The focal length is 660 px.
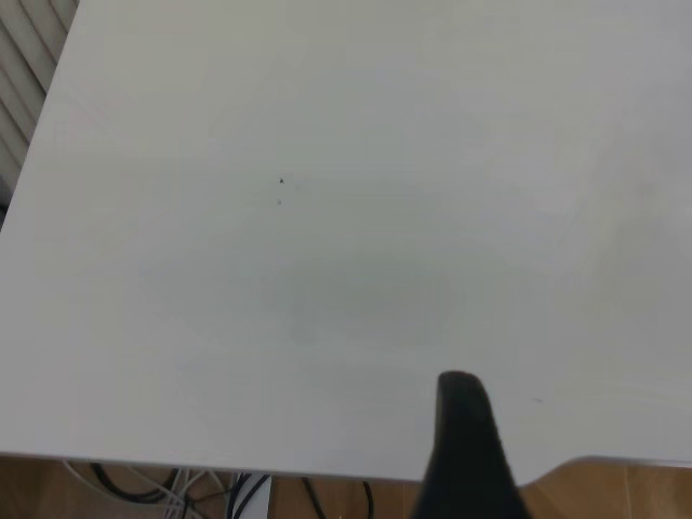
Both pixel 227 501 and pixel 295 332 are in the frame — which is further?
pixel 227 501

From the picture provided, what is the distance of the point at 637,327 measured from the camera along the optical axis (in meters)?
0.505

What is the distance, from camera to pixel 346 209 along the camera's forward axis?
55.6 cm

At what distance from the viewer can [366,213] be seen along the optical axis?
554mm

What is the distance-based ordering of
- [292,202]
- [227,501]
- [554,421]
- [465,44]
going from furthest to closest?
[227,501]
[465,44]
[292,202]
[554,421]

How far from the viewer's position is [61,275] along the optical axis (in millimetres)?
536

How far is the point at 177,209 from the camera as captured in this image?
560mm

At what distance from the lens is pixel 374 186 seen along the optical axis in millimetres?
565

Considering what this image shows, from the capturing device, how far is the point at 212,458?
1.548 feet

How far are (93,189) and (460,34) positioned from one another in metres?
0.365

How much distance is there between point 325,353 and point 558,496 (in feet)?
3.328

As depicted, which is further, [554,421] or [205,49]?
[205,49]

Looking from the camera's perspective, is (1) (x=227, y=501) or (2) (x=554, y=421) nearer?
(2) (x=554, y=421)

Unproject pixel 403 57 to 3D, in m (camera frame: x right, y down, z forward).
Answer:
(0.047, -0.197, 0.625)

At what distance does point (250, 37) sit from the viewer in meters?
0.640

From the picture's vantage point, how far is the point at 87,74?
2.052ft

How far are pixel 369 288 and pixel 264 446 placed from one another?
144 mm

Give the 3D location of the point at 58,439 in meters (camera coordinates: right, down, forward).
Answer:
(-0.211, 0.124, 0.480)

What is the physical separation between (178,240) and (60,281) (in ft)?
0.320

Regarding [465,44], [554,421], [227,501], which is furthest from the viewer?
[227,501]

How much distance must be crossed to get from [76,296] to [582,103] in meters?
0.461

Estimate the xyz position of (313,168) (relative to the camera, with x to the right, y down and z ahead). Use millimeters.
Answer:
(-35, -86, 574)

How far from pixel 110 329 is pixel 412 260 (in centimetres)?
24.2
